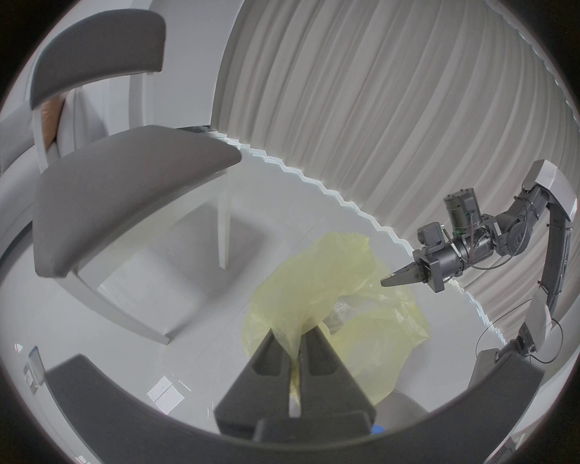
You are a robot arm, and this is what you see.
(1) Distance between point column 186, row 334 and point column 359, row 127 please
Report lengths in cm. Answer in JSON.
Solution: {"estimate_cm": 151.4}
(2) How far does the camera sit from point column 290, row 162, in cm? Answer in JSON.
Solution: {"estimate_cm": 142.2}
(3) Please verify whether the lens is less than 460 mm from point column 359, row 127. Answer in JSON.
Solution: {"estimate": false}
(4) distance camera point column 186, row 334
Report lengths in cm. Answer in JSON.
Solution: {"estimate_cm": 36.8}
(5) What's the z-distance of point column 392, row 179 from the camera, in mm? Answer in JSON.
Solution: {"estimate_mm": 1058}
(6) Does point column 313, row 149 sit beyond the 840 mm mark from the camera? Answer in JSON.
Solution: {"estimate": true}
